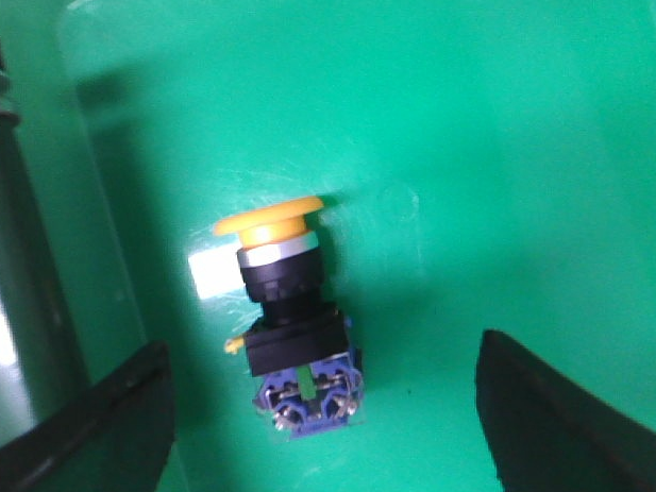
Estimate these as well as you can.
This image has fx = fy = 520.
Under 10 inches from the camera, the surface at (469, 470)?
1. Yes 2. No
1
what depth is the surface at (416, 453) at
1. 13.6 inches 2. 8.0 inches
2
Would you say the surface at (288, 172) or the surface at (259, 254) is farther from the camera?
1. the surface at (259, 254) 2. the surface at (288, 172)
2
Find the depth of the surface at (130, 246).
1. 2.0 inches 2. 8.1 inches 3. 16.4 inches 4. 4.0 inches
2
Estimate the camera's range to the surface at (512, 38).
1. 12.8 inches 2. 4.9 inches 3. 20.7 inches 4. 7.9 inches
4
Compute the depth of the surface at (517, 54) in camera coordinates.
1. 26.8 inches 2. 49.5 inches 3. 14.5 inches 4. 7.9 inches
4
